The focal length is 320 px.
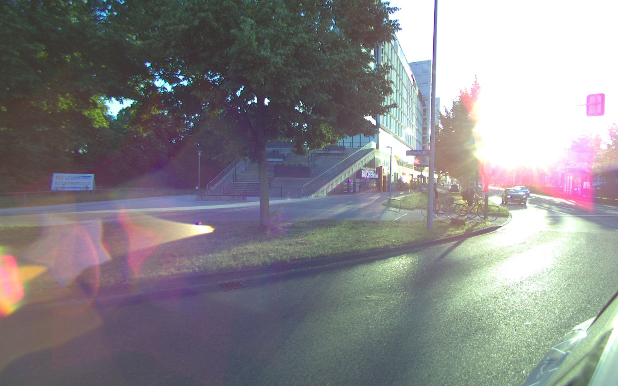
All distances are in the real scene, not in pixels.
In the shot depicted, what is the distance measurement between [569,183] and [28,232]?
54.1 metres

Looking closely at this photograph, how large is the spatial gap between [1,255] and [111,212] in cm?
852

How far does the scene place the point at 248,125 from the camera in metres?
10.8

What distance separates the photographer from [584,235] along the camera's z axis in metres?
10.4

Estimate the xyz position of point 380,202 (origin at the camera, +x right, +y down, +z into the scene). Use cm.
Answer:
(600, 98, 2541)

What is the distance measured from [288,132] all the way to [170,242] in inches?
200

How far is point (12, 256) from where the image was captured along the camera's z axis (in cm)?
668

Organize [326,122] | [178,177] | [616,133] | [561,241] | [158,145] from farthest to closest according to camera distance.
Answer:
[178,177] > [158,145] > [616,133] > [326,122] > [561,241]

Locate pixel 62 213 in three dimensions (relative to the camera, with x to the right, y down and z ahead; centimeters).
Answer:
(-1069, 104, 1408)

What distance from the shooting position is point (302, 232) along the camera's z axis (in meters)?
10.2

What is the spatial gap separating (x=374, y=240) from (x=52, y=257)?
23.6 ft

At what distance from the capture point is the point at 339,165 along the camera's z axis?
3893 cm

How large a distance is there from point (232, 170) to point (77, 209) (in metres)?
22.3

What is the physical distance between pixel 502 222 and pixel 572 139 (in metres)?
40.7

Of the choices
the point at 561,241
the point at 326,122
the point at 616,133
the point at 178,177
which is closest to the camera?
the point at 561,241

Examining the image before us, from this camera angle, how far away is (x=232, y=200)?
24373 millimetres

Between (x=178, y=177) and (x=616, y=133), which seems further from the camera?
(x=178, y=177)

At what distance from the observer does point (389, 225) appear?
12.6m

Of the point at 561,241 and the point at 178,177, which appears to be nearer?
the point at 561,241

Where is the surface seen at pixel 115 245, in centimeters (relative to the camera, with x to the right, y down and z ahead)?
(-483, 137, 813)

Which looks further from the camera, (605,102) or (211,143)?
(211,143)

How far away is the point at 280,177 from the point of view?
35.3 metres

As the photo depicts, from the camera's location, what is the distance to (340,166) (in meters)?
38.6
